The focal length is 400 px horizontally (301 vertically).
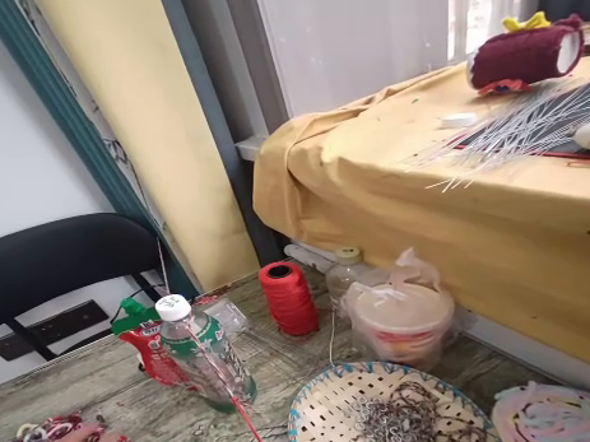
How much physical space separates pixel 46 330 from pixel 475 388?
89.4 centimetres

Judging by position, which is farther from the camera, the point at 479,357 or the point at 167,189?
the point at 167,189

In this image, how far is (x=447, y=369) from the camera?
1.609ft

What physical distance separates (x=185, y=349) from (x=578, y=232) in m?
0.331

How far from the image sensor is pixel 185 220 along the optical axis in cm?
60.7

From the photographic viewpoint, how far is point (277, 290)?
20.36 inches

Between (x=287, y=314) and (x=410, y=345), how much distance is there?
17.0cm

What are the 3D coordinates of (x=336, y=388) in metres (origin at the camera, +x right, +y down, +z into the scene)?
(0.045, 0.256, 0.453)

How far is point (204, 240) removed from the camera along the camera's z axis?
64.6cm

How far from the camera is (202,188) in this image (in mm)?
592

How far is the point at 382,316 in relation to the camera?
1.292 feet

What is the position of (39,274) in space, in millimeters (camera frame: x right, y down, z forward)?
(-495, 137, 695)

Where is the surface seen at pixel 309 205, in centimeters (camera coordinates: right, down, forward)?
(1.4, -2.6, 54.9)

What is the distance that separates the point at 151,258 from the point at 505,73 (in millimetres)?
725

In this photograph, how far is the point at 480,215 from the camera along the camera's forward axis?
0.339m

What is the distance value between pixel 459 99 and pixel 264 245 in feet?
1.307

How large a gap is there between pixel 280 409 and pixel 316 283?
0.944ft

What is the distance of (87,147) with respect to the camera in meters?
0.636

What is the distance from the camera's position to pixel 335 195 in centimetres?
46.0
